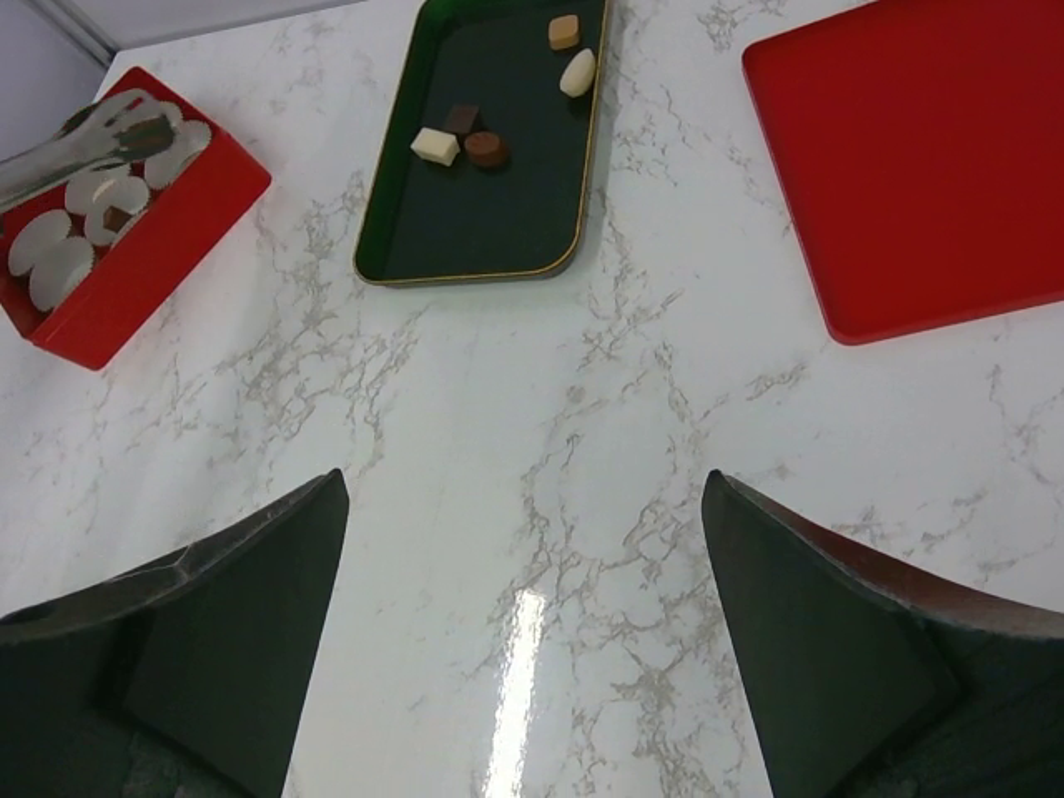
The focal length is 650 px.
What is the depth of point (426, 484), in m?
0.436
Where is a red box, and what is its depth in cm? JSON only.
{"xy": [138, 273], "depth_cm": 56.5}
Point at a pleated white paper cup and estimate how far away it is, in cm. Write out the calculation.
Pixel: (64, 265)
Opposite edges: (30, 299), (88, 241)
Apparent size = √((88 − 30)² + (299 − 241)²) = 82 px
Actual size ≈ 8.1 cm
Depth = focal length × actual size / apparent size = 650 × 8.1 / 82 = 64.2 cm
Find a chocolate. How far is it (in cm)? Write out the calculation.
Pixel: (486, 148)
Opposite edges: (472, 135), (502, 165)
Apparent size = √((502 − 472)² + (165 − 135)²) = 42 px
Actual size ≈ 3.4 cm
Depth = focal length × actual size / apparent size = 650 × 3.4 / 42 = 52.6 cm
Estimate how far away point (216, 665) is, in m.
0.089
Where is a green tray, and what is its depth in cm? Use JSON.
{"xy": [459, 223], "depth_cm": 50.6}
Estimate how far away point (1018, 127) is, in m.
0.389
